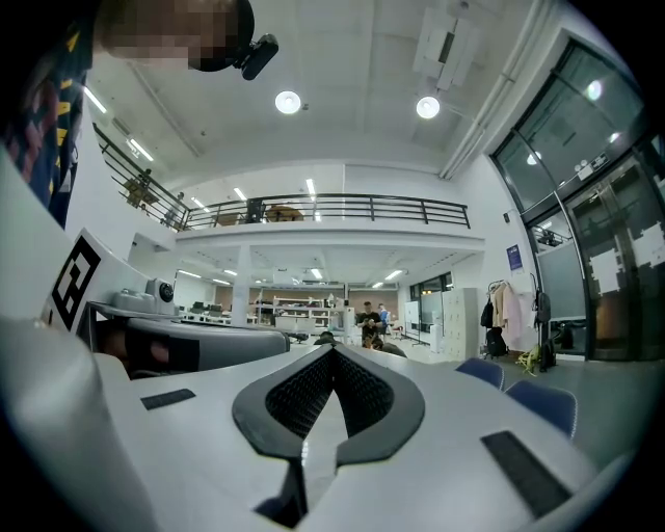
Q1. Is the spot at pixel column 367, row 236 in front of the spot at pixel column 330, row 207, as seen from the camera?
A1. yep

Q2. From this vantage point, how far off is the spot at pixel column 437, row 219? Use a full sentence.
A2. From the look of it, the spot at pixel column 437, row 219 is 3.26 metres from the camera.

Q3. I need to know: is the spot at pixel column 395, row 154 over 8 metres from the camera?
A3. nope

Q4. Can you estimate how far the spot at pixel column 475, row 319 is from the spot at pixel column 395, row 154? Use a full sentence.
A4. Measured in 3D, the distance from the spot at pixel column 395, row 154 to the spot at pixel column 475, row 319 is 4.66 metres.

